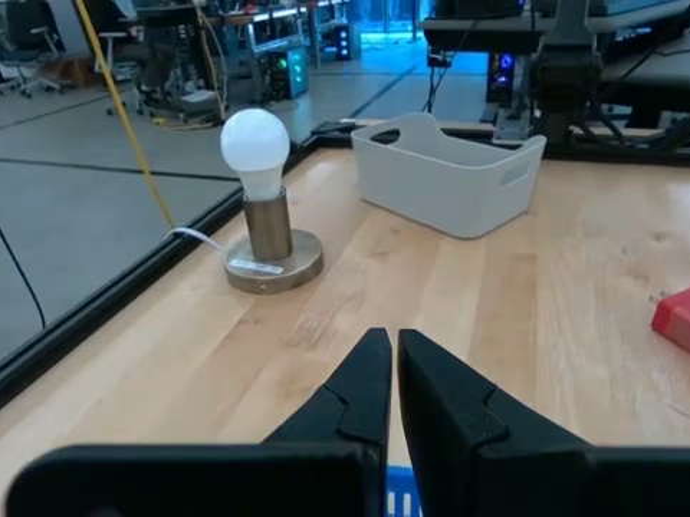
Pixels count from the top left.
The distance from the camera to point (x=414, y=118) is 63.1 cm.
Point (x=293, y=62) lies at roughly 434.6 cm from the camera.
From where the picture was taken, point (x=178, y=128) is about 405.7 cm away.
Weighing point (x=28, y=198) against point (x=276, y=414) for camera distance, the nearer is point (x=276, y=414).
